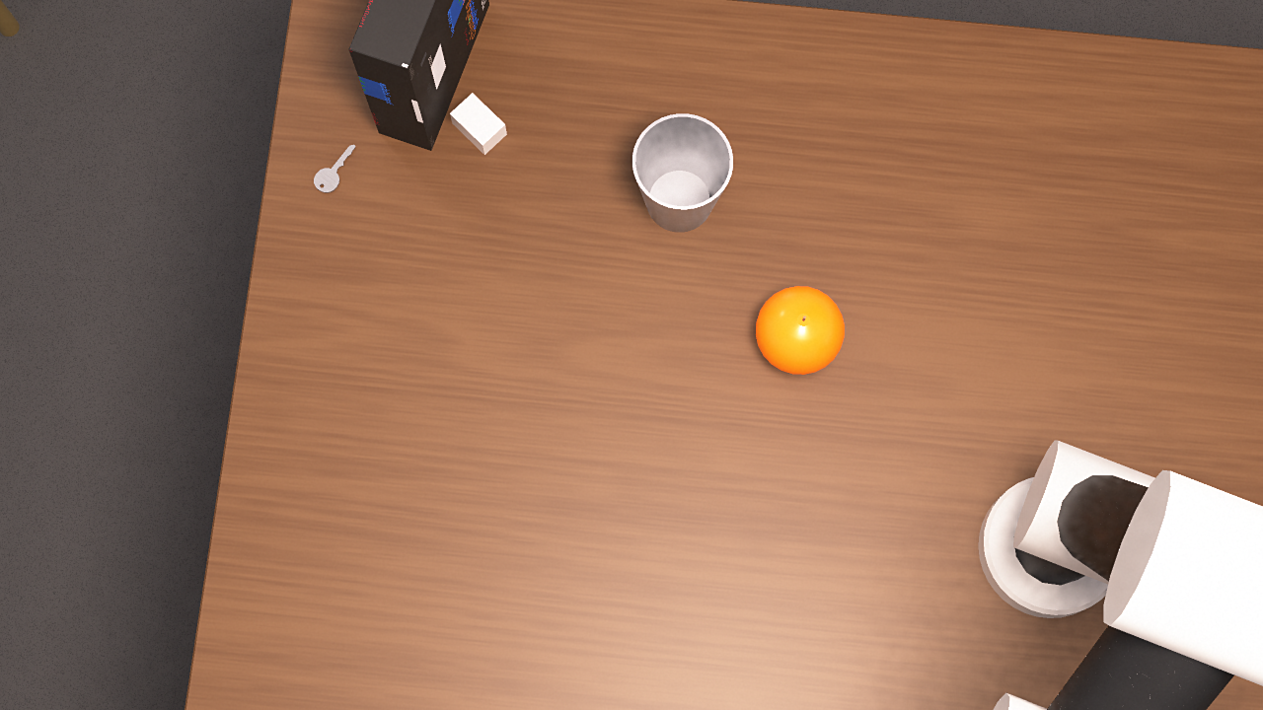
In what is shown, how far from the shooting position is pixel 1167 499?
108.1cm

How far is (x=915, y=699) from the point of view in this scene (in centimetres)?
174.5

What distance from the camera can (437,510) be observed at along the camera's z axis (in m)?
1.785

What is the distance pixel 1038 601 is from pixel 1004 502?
0.093 m

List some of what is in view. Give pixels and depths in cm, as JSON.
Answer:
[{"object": "cup", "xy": [682, 170], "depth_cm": 185.8}, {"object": "key", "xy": [331, 175], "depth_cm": 185.8}]

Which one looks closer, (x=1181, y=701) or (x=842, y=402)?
(x=1181, y=701)

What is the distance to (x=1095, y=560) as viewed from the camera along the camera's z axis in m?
1.365

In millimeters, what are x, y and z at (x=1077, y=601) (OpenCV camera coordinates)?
(400, 221, 1732)

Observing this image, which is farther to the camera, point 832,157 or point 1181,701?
point 832,157

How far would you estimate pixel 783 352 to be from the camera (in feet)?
5.764

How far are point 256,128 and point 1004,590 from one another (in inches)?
53.16

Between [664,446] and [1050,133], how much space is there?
0.486 meters

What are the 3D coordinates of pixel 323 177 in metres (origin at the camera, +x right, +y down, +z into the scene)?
(-0.296, -0.171, 1.858)

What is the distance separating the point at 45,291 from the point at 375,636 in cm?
105.8

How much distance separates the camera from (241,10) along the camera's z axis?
268.8 cm

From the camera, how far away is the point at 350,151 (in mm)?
1864

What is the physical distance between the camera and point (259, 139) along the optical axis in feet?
8.673

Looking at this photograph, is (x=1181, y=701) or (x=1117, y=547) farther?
(x=1117, y=547)
